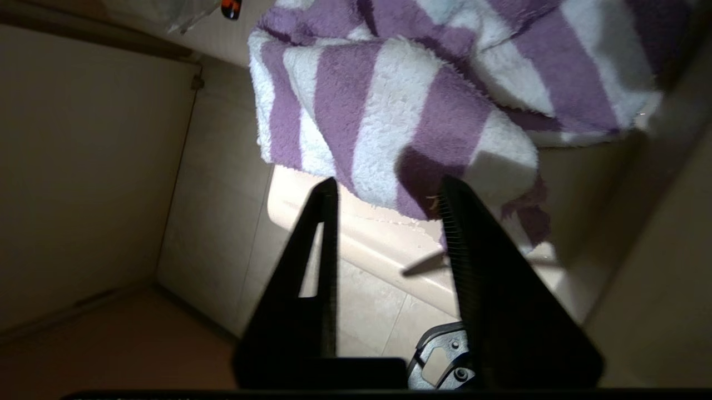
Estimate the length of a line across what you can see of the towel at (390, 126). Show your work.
Actual size ≈ 20.8 cm
Edges: (258, 126), (634, 126)
Size in the image = 634 - 258 = 376 px
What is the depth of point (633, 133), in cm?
18.3
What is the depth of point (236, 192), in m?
1.561
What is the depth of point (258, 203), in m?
1.513
